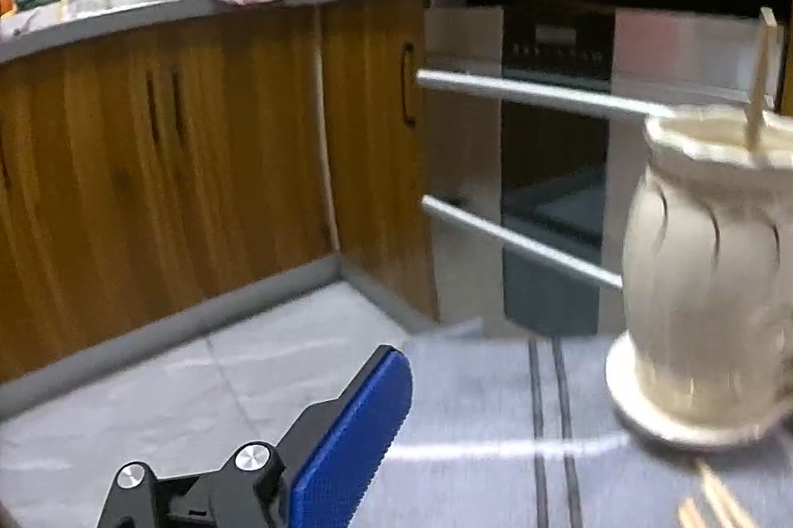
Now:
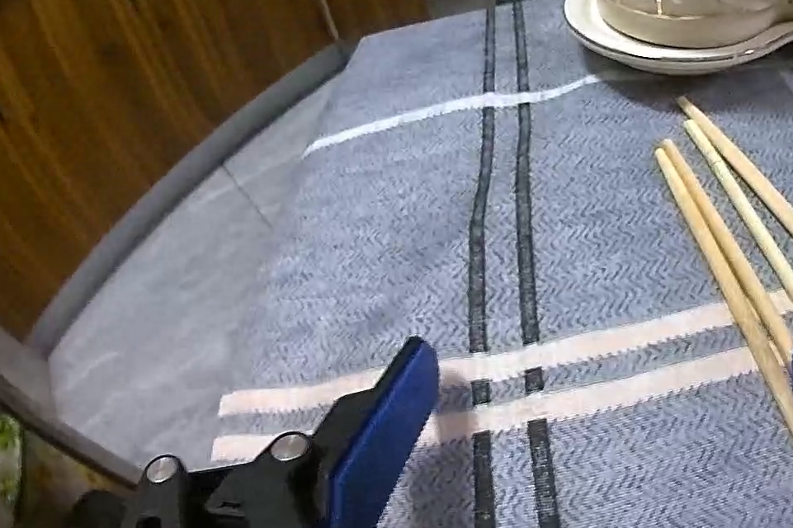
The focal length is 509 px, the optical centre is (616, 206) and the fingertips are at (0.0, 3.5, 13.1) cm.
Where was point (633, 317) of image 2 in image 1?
out of view
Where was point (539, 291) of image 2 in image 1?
out of view
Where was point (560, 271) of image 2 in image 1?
out of view
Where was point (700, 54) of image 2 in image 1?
[718, 434]
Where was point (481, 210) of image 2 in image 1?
out of view
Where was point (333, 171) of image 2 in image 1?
[404, 486]
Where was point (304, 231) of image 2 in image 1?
out of view
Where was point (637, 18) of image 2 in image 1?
[670, 396]
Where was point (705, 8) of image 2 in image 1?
[727, 399]
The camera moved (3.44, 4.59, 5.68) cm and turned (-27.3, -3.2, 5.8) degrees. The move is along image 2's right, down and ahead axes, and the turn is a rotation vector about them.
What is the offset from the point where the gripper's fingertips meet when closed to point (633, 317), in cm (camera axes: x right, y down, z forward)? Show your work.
Same point in image 1: out of view, so can't triangulate
Estimated depth ≈ 13.4 cm
Right of the camera = (x - centre x) * depth / focal length = (633 - 616) * 13.4 / 509 = 0.4 cm
Down from the camera = (y - centre y) * depth / focal length = (317 - 206) * 13.4 / 509 = 2.9 cm
Offset = (right, down, depth) - fingertips = (0.4, 2.9, 13.4) - (0.0, 3.5, 13.1) = (0.4, -0.6, 0.3) cm
Between the fingers? yes
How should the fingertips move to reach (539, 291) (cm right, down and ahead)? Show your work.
Same point in image 1: out of view, so can't triangulate
Estimated depth ≈ 14.0 cm
Right of the camera = (x - centre x) * depth / focal length = (539 - 616) * 14.0 / 509 = -2.1 cm
Down from the camera = (y - centre y) * depth / focal length = (291 - 206) * 14.0 / 509 = 2.3 cm
Offset = (right, down, depth) - fingertips = (-2.1, 2.3, 14.0) - (0.0, 3.5, 13.1) = (-2.1, -1.2, 0.9) cm
Between the fingers? maybe
